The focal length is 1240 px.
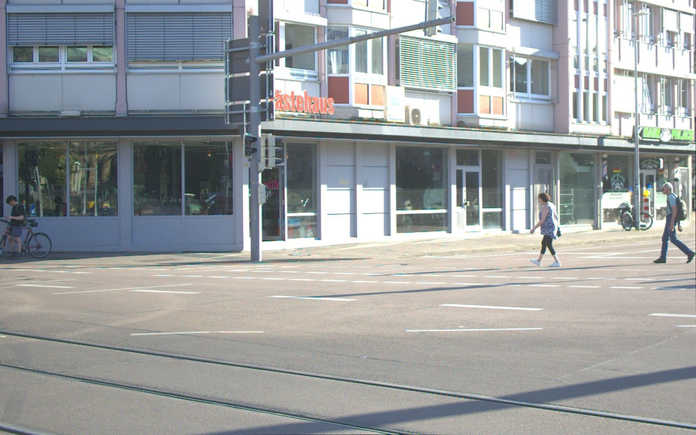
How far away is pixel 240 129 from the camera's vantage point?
34053mm

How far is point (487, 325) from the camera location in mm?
14411

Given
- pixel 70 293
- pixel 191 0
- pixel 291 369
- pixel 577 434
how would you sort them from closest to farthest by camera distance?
pixel 577 434, pixel 291 369, pixel 70 293, pixel 191 0

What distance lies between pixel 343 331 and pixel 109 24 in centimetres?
2235

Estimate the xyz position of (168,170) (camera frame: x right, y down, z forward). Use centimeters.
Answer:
(-571, -135, 3996)

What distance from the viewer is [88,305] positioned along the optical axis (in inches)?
704

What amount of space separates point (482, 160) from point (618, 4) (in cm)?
852

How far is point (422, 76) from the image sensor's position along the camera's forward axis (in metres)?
40.5

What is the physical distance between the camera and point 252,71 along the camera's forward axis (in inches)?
1285

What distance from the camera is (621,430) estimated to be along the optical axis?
8363mm

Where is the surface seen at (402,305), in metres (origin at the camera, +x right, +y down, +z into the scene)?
(0.78, 1.26, 17.19)

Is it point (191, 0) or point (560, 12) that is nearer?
point (191, 0)

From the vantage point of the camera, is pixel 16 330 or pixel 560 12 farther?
pixel 560 12

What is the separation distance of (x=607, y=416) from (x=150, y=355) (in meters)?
5.12

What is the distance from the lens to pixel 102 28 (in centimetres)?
3422

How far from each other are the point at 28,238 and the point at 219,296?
14745mm

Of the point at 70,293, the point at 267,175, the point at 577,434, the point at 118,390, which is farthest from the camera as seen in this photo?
the point at 267,175

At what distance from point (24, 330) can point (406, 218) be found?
1038 inches

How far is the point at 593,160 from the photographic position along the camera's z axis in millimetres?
50696

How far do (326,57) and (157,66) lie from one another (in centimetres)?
555

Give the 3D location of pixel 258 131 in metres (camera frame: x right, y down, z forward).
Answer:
(-2.27, -2.12, 32.41)

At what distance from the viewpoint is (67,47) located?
112 ft
